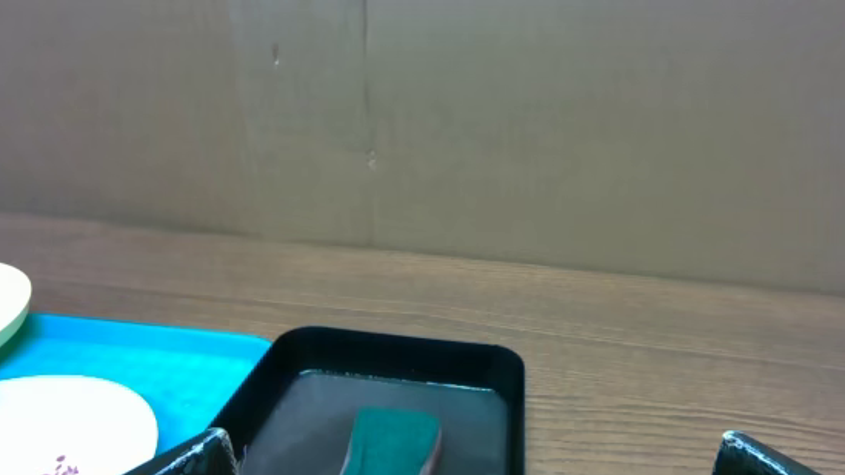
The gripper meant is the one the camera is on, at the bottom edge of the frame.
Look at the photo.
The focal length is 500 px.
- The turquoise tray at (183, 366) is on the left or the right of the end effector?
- left
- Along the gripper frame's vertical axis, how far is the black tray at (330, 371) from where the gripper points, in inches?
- 6.5 in down
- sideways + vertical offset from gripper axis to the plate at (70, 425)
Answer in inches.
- 10.3 in to the left; 6.0 in down
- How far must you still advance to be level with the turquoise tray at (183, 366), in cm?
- approximately 25.6 cm
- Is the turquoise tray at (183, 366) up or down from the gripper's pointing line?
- down
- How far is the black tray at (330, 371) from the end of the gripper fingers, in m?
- approximately 0.328 m
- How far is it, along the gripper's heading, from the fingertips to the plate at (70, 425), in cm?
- approximately 17.9 cm
